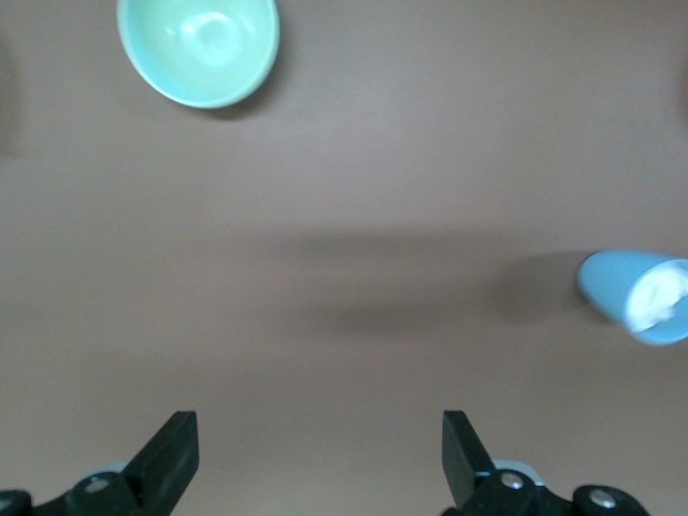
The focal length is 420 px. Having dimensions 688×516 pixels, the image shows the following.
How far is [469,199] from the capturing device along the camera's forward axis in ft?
1.48

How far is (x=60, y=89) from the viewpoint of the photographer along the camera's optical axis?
42.3 centimetres

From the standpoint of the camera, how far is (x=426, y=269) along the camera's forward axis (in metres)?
0.47

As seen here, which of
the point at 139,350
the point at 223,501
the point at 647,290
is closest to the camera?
the point at 647,290

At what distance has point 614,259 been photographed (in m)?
0.43

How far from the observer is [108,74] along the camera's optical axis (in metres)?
0.42

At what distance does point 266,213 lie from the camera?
1.489ft

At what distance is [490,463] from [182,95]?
396 millimetres

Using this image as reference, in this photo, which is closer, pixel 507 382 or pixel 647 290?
pixel 647 290

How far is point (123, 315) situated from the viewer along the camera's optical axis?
480mm

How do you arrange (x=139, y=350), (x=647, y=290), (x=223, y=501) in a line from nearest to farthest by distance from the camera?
(x=647, y=290)
(x=139, y=350)
(x=223, y=501)

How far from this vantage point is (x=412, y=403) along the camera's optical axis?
0.51m

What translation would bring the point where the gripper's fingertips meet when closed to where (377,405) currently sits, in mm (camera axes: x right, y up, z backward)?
(48, -113, -346)

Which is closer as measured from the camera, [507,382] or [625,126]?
[625,126]

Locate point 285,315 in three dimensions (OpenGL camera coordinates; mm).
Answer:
(-72, -61, -482)

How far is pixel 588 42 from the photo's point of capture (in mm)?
415

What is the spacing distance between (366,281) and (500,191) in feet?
0.58

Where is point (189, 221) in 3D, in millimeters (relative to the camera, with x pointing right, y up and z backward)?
(-173, 45, -455)

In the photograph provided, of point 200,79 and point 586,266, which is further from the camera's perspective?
point 586,266

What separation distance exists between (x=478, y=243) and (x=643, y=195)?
0.19 m

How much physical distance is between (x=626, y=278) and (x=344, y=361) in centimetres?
30.6

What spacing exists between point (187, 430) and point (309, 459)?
431mm

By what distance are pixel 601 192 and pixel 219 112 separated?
0.42 metres

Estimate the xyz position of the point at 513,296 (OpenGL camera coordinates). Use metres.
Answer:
(0.191, -0.038, -0.479)

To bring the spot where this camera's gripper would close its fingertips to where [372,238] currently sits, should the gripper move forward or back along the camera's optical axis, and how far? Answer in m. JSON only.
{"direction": "forward", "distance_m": 0.297}

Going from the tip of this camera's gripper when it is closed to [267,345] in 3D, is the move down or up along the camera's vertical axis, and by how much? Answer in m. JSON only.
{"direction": "down", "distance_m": 0.035}

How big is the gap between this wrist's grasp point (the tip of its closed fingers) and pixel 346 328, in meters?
0.32
